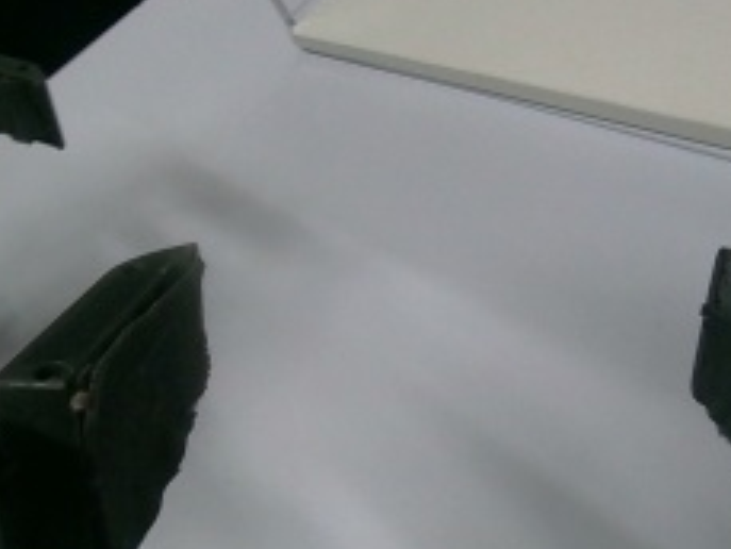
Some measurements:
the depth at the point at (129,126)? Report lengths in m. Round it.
0.42m.

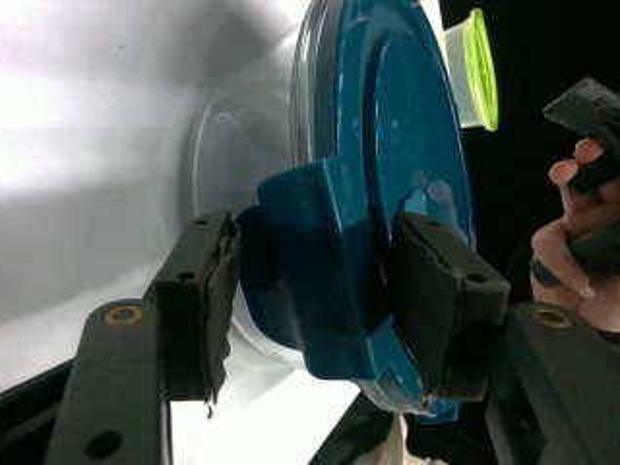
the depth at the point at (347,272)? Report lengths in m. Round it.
0.09m.

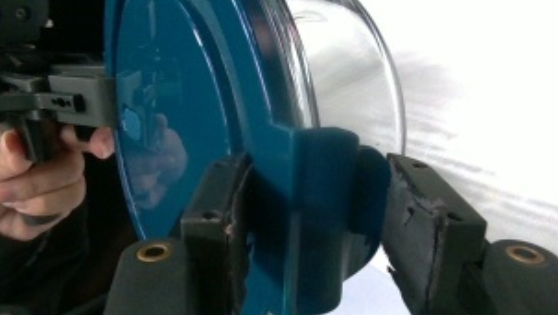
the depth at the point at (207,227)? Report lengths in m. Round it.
0.07m.

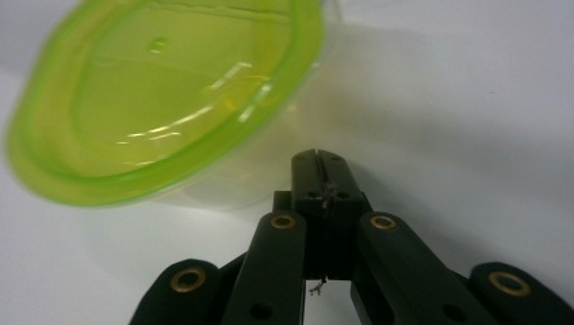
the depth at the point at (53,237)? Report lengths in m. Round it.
0.15m.

